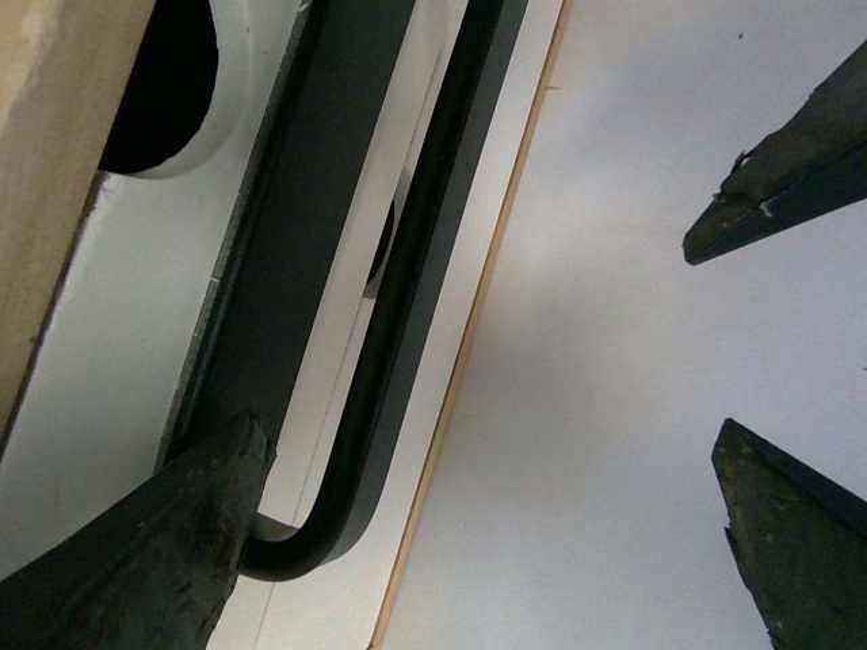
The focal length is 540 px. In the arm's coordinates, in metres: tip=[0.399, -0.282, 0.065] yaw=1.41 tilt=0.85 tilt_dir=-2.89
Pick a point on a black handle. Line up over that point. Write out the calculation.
Black handle: pixel (408, 299)
Where the gripper would land: (594, 451)
Offset right in the image ~ -0.007 m
Offset up in the image ~ 0.021 m
Image right, in the arm's axes = (cos(yaw), sin(yaw)) = (cos(1.41), sin(1.41)) = (0.160, 0.987)
Image up, in the arm's axes = (-sin(yaw), cos(yaw)) = (-0.987, 0.160)
Move = offset right * image right + offset up * image up = -0.007 * (0.160, 0.987) + 0.021 * (-0.987, 0.160) = (-0.022, -0.004) m
Target = tip + move = (0.399, -0.282) + (-0.022, -0.004) = (0.377, -0.286) m
Distance to move = sqrt((-0.022)**2 + (-0.004)**2) = 0.022 m
Already lined up (within 0.02 m)? 0.022 >= 0.02, so no
